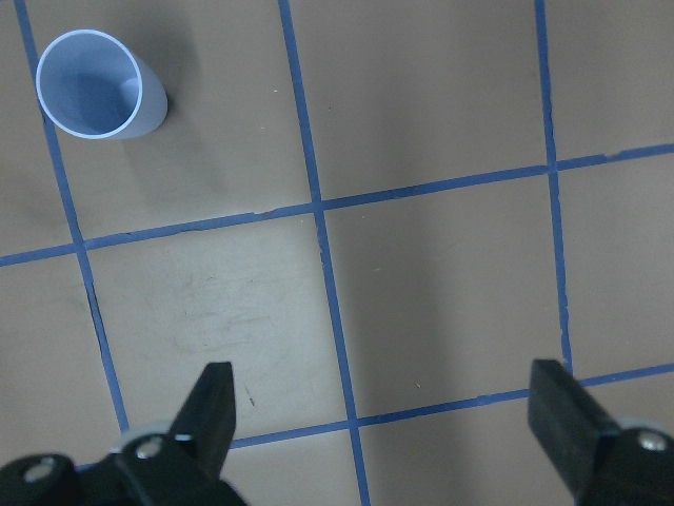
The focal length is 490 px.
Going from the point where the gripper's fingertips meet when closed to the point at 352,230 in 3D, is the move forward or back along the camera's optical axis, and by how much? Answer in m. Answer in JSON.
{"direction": "forward", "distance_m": 0.336}

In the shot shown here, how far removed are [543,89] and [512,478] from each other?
1.379ft

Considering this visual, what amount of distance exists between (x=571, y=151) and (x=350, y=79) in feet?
0.76

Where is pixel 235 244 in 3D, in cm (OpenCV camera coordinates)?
(-11.0, -0.7, 49.2)

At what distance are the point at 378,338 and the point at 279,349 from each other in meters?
0.10

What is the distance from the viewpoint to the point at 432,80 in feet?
1.55

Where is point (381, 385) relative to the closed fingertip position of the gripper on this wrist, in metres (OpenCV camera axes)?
(0.027, 0.104, 0.367)

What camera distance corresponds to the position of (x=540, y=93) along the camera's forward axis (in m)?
0.48

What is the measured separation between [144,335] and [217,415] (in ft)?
1.37

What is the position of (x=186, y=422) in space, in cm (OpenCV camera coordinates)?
(-3.6, 3.8, 11.0)

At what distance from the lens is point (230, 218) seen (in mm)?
487

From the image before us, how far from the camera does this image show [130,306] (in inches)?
19.60

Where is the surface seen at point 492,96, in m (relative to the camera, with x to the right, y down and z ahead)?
(0.142, -0.151, 0.479)

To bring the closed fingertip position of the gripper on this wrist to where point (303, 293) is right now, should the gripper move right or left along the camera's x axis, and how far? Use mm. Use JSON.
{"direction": "left", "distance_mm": 54}

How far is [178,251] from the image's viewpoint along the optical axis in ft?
1.61

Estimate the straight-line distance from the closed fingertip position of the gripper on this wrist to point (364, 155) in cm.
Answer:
35.0

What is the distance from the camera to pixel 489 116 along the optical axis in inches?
18.97

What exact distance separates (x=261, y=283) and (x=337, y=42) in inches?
9.61

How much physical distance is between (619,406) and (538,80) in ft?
1.19

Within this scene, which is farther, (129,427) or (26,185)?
(129,427)

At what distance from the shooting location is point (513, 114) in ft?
1.58

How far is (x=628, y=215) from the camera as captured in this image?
0.51 m

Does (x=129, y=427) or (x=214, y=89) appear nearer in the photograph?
(x=214, y=89)

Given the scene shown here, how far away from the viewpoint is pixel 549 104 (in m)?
0.48

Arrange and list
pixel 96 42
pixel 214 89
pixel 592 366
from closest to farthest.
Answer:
pixel 96 42 → pixel 214 89 → pixel 592 366

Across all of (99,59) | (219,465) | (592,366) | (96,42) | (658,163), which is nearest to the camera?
(219,465)

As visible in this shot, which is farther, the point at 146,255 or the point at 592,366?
the point at 592,366
